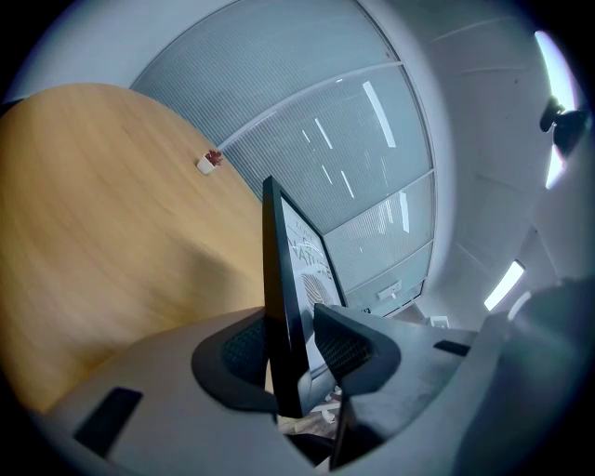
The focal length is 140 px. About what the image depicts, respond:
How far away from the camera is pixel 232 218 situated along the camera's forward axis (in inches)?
16.92

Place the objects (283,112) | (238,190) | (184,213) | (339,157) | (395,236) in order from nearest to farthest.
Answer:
(184,213) < (238,190) < (283,112) < (339,157) < (395,236)

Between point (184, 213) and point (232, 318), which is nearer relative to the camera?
point (232, 318)

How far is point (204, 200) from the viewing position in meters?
0.337

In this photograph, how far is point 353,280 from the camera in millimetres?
1737

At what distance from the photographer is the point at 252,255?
42.3 cm

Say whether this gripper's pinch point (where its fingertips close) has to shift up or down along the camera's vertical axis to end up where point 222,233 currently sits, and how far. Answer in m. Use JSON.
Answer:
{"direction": "up", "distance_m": 0.065}

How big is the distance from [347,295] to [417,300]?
2296 mm

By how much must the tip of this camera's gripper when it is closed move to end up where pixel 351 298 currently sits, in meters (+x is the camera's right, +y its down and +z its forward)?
(0.864, 0.884, 1.870)

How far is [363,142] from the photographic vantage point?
36.01 inches

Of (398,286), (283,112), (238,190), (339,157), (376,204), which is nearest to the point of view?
(238,190)

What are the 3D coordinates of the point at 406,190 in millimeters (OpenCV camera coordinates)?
(1112, -480, 1147)

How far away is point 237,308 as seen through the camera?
0.830 feet

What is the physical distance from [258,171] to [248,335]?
3.559 ft

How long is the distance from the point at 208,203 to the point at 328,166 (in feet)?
3.079

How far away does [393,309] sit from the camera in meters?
2.515

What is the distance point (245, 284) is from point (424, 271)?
9.605ft

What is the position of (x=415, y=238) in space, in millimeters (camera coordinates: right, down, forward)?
(1549, 4, 1495)

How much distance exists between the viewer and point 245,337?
0.217 feet

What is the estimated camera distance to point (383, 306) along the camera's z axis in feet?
7.615

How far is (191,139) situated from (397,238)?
196.2cm

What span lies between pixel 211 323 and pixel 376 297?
2620 millimetres

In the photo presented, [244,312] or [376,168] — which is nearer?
[244,312]

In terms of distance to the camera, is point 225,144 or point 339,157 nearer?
point 225,144

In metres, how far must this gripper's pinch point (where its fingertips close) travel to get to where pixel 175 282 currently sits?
0.196

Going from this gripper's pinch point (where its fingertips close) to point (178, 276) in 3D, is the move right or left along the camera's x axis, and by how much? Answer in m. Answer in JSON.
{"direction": "left", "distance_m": 0.190}

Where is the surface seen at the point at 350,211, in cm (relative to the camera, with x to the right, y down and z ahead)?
(49.9, -24.3, 121.9)
